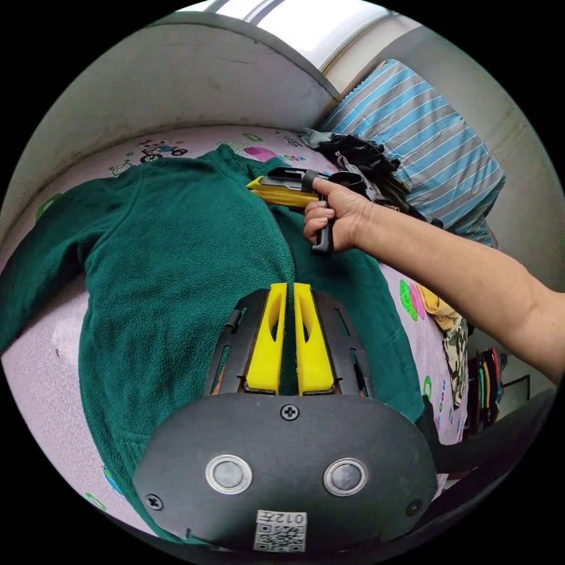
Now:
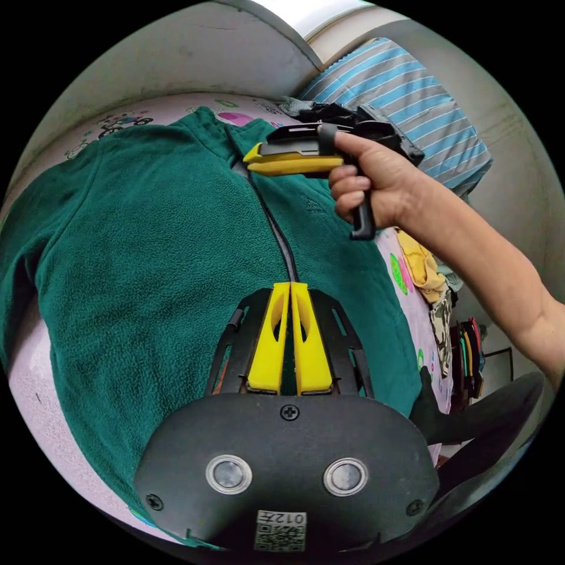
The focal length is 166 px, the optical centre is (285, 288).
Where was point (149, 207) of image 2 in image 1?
[181, 219]
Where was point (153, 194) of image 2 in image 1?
[185, 210]
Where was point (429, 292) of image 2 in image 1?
[442, 319]
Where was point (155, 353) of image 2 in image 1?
[170, 322]
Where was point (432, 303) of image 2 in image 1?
[446, 331]
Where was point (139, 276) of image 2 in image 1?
[168, 267]
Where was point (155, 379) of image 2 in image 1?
[165, 340]
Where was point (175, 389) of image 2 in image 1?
[178, 351]
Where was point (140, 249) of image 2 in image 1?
[172, 249]
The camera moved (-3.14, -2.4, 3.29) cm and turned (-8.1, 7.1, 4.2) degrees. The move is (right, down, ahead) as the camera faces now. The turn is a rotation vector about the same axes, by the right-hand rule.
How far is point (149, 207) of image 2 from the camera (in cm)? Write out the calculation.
Match in image 1: (181, 219)
Lens distortion: too large to triangulate
Depth by eye ~ 12.1 cm
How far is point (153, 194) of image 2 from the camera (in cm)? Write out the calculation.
Match in image 1: (185, 210)
Lens distortion: too large to triangulate
Depth by eye ~ 12.6 cm
